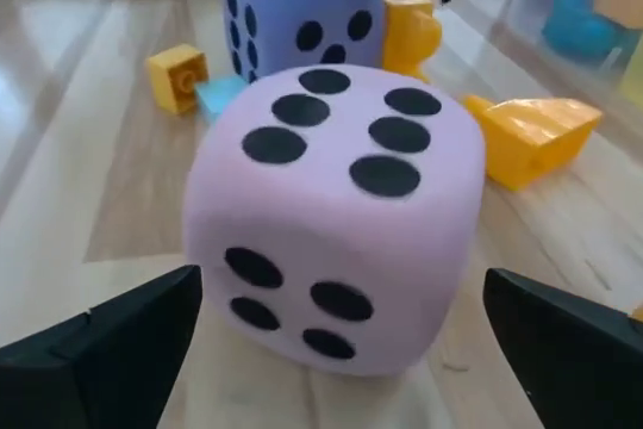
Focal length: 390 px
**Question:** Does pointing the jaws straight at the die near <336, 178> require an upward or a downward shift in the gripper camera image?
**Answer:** Move the hand up.

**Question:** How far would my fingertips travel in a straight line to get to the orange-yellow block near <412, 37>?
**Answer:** Roughly 18.0 centimeters.

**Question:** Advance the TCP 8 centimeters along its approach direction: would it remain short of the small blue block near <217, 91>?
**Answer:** Yes

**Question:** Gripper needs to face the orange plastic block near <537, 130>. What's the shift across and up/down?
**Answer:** Slide 10.9 centimeters to the right and 2.7 centimeters up.

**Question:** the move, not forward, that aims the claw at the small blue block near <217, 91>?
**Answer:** Roughly 6.8 centimeters to the left and 4.4 centimeters up.

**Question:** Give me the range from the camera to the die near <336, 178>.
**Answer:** 9.1 centimeters or so.

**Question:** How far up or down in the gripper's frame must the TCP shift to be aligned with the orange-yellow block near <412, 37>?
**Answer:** The gripper's vertical error to the orange-yellow block near <412, 37>, expressed in its own frame, is 7.5 centimeters up.

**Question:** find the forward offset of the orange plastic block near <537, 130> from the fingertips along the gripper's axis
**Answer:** I'd say 10.7 centimeters.

